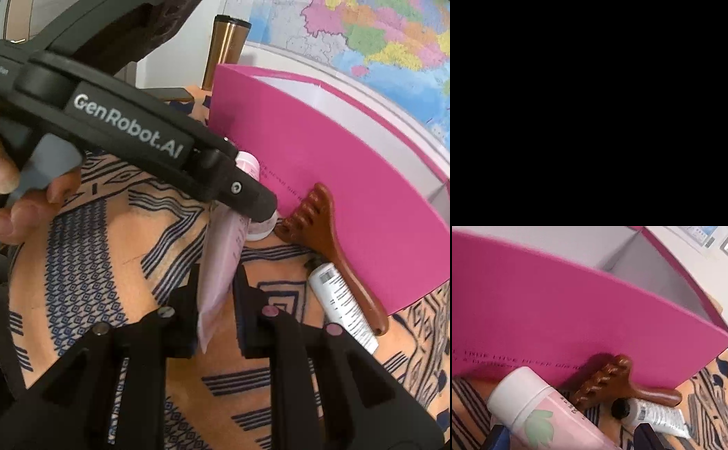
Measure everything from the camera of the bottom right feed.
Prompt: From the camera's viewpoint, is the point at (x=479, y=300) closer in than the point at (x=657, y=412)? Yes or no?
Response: yes

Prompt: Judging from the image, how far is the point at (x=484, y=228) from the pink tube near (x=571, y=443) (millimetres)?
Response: 307mm

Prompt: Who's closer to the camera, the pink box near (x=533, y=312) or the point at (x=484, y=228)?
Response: the pink box near (x=533, y=312)

